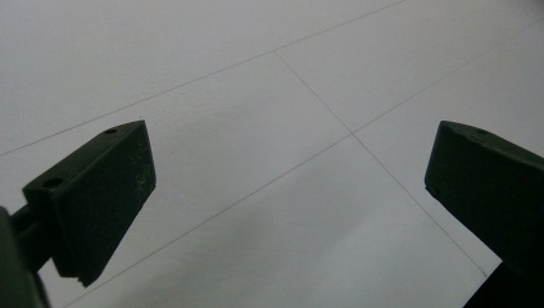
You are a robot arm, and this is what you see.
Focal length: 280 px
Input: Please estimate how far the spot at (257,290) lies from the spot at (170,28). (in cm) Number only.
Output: 20.2
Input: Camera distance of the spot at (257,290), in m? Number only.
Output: 0.134
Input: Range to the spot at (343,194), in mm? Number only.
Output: 165
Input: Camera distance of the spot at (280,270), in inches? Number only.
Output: 5.5
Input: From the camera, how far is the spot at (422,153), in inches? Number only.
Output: 7.4
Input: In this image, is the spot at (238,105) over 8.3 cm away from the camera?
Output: yes
